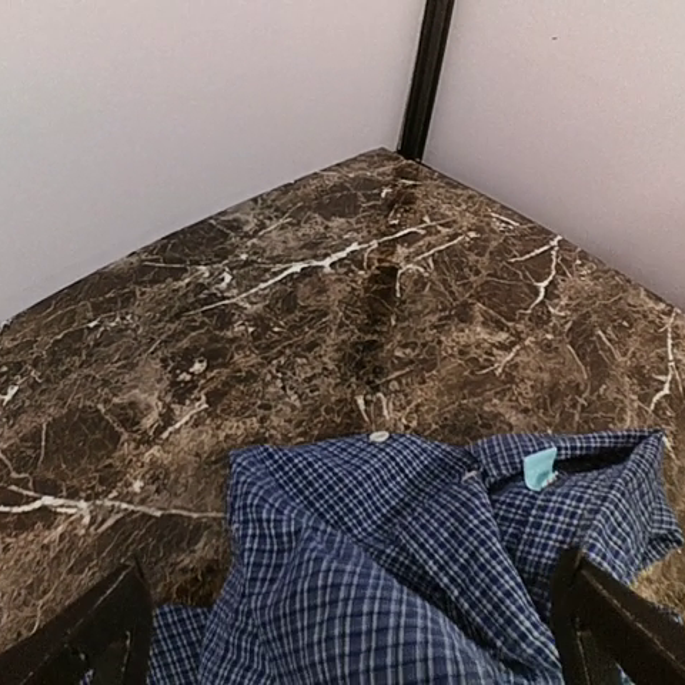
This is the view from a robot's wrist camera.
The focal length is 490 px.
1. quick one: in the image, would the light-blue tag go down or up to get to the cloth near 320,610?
down
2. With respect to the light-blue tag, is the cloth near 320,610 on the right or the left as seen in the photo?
left
